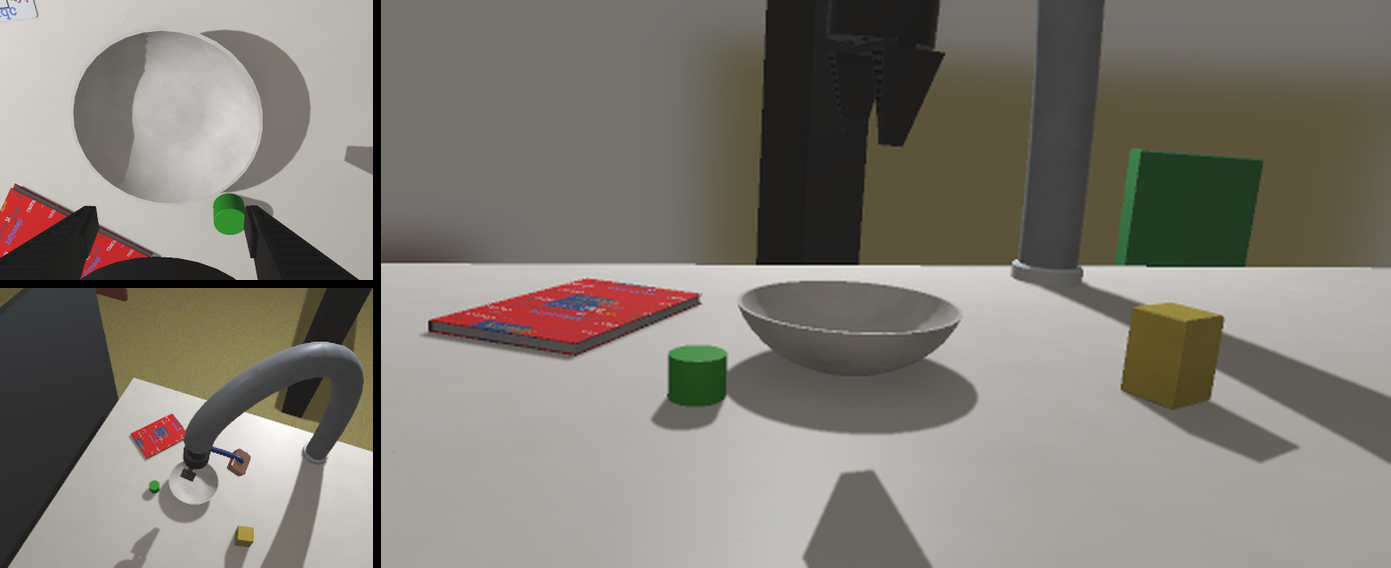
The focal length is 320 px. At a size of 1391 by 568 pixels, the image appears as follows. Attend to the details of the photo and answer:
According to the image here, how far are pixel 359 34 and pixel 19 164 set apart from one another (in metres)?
0.354

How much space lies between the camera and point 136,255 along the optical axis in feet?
1.268

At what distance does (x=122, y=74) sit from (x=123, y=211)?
0.163 metres

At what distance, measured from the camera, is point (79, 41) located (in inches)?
11.33

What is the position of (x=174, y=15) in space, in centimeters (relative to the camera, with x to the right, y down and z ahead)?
(-1.0, -10.5, 27.5)

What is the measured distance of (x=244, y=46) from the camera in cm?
28.3

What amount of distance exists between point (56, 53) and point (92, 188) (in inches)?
5.80

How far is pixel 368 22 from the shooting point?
26.9 cm

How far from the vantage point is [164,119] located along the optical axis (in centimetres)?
31.3

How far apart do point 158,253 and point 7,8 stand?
0.304 metres

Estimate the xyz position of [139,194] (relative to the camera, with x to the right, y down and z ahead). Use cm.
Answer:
(-4.5, 5.2, 31.0)

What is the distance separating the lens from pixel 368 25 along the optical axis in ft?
0.887

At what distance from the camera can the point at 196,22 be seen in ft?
0.906

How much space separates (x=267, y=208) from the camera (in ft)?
1.175

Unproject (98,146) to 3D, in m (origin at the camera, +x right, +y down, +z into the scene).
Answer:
(-0.083, 0.006, 0.302)

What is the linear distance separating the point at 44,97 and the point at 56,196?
0.118 m

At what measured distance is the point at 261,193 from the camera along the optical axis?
1.147 feet

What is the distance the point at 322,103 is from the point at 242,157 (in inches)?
3.63

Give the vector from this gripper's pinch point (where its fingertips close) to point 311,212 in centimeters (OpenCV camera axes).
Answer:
(14.7, 4.0, 19.0)
